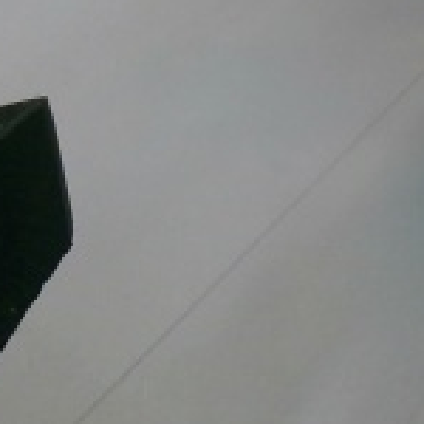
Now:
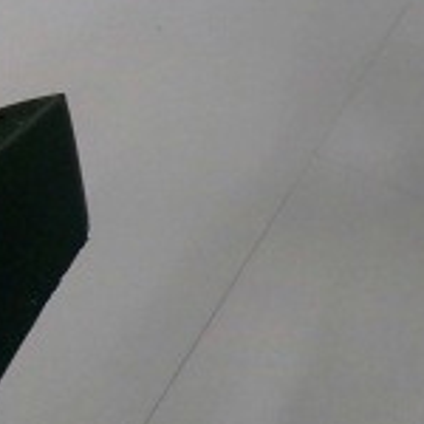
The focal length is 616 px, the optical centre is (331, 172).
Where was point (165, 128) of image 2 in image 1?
[330, 9]
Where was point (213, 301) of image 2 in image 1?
[354, 134]
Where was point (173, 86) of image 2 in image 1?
out of view
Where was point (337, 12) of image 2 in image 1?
out of view
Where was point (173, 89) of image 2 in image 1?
out of view
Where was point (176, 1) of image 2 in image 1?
out of view
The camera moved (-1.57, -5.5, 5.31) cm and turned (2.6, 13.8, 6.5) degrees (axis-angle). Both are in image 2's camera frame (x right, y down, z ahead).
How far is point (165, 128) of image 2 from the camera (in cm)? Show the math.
In image 1: (330, 9)
Lens distortion: small
Without the rotation = (330, 9) rotated by (-2.6, -13.8, -6.5) degrees = (162, 43)
Disparity in y = 43 - 128 = -85 px
Pixels from centre = 43 - 172 = -129 px
Depth = (focal length × move down - pixels from centre × move ahead) / disparity = (616 × (-5.5) - (-129) × 5.31) / (-85) = (-3388 - (-684.99)) / (-85) = -2703.01 / (-85) = 31.8 cm
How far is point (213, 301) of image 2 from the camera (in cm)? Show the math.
In image 1: (354, 134)
Lens distortion: small
Without the rotation = (354, 134) rotated by (-2.6, -13.8, -6.5) degrees = (201, 168)
Disparity in y = 168 - 301 = -133 px
Pixels from centre = 168 - 172 = -4 px
Depth = (focal length × move down - pixels from centre × move ahead) / disparity = (616 × (-5.5) - (-4) × 5.31) / (-133) = (-3388 - (-21.24)) / (-133) = -3366.76 / (-133) = 25.3 cm
